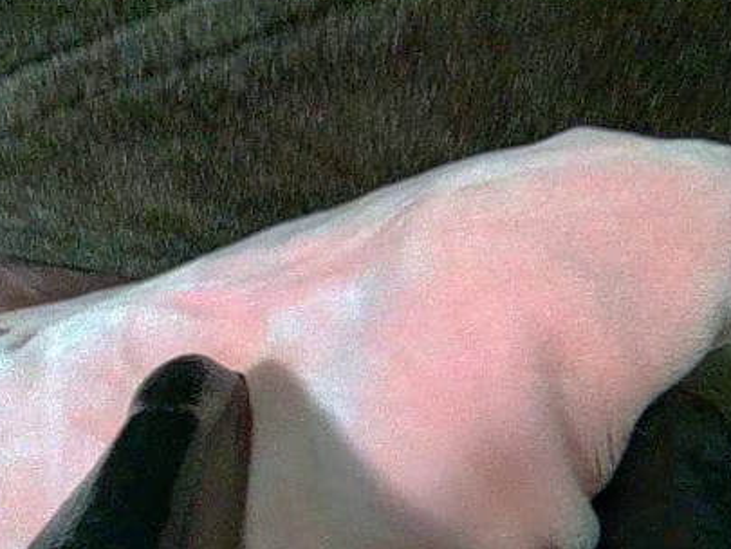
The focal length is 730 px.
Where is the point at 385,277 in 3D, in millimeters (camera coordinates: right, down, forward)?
(3, 0, 96)

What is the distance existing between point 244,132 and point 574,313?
0.056 meters

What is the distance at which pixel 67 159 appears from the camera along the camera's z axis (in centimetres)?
11.7

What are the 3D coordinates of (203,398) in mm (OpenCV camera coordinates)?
(-19, 15, 86)

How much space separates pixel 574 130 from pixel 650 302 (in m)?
0.027

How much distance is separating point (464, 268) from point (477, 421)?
0.018 m

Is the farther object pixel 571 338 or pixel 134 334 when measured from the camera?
pixel 134 334

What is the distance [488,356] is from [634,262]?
1.9 cm

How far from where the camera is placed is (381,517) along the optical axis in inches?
3.43

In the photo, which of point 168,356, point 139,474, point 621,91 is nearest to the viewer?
point 139,474

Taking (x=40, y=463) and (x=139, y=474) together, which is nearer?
(x=139, y=474)

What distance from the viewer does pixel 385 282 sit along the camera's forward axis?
0.095 metres

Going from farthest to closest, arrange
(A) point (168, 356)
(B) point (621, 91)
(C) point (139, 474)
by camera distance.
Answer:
(A) point (168, 356) > (B) point (621, 91) > (C) point (139, 474)

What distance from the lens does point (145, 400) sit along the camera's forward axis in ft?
0.287

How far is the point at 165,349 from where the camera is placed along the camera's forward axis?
0.411ft

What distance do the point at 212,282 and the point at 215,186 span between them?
0.017m

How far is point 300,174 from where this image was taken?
0.121 meters

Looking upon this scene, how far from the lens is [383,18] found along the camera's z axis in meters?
0.094

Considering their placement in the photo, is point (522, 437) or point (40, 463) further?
point (40, 463)

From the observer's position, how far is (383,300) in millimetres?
94

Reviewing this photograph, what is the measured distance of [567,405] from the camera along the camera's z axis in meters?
0.079

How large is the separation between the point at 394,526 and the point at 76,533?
1.48 inches

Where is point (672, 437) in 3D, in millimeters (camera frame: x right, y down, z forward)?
(31, 17, 74)
